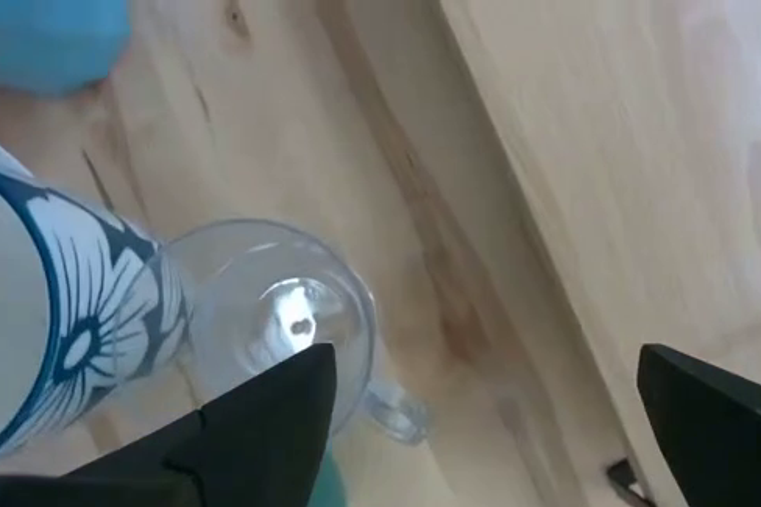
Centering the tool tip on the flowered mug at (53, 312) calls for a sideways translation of 107 mm to the left.
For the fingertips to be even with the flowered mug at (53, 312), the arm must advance 15 mm.
